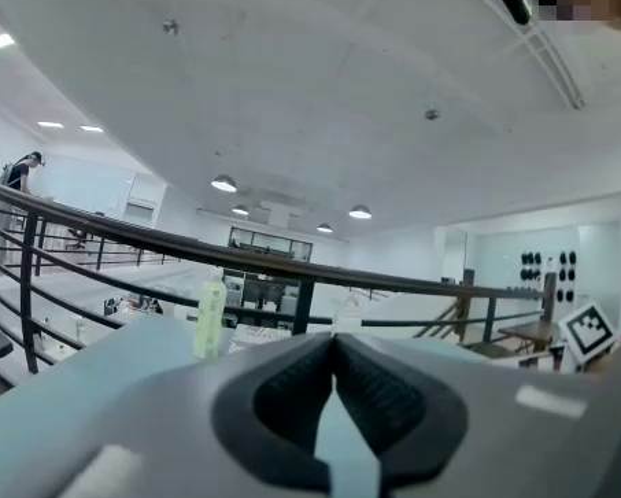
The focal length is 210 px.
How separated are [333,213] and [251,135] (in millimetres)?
4117

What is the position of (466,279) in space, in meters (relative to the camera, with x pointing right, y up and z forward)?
(2.797, -0.599, 3.140)

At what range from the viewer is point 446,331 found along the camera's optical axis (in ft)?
10.039

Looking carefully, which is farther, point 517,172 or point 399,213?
point 399,213

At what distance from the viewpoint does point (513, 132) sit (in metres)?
2.179

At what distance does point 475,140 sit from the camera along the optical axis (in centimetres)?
285.8

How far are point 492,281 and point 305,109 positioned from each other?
19.256 ft

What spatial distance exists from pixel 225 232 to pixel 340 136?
526.0 cm

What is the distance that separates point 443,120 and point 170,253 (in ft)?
13.210

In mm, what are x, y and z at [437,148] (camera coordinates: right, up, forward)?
(2558, 2017, 3433)

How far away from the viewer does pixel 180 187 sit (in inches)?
202.23

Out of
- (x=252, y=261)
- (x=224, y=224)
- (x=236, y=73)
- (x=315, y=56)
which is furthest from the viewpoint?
(x=224, y=224)

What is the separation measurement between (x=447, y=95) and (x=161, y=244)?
372.8 centimetres

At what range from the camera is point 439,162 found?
12.276 ft

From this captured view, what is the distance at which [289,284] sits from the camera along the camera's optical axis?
9015 mm

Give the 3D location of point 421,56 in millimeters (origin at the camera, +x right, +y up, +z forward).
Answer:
(1343, 2412, 1746)

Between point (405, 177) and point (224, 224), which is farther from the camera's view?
point (224, 224)

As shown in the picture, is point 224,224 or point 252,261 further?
point 224,224

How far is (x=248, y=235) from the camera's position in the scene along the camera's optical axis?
7.201 m

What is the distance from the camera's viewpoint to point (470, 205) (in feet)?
10.028

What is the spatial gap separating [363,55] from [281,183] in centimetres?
459.0

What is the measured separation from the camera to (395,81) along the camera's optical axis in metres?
2.273

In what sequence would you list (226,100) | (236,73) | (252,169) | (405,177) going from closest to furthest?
(236,73) < (226,100) < (405,177) < (252,169)
